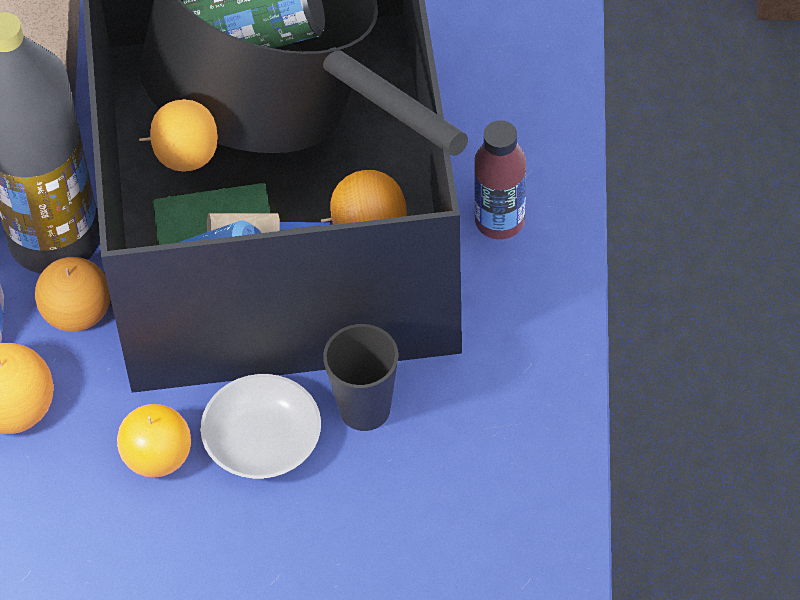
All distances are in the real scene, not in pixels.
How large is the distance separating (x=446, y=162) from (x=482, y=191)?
0.172 metres

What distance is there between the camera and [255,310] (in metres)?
2.278

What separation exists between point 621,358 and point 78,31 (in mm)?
1071

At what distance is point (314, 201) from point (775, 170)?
124.4cm

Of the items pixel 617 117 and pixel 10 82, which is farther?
pixel 617 117

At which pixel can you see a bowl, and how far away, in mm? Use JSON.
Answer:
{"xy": [260, 426], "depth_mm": 2339}

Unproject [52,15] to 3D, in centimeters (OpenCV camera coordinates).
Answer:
(-33.4, -27.3, 252.5)

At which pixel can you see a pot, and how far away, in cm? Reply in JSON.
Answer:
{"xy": [276, 81], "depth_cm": 232.4}

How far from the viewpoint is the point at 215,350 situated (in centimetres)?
232.4

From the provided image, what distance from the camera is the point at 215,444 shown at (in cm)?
232.0

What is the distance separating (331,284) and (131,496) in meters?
0.261

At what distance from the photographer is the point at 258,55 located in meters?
2.304

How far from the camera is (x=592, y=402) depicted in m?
2.347

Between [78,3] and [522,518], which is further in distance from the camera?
[78,3]

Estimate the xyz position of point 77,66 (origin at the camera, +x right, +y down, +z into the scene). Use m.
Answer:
(-0.315, -0.228, 2.570)

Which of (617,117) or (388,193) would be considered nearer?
(388,193)

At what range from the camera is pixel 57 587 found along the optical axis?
2263mm

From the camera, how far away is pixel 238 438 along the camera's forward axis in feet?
7.655

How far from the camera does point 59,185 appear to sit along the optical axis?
2332 millimetres
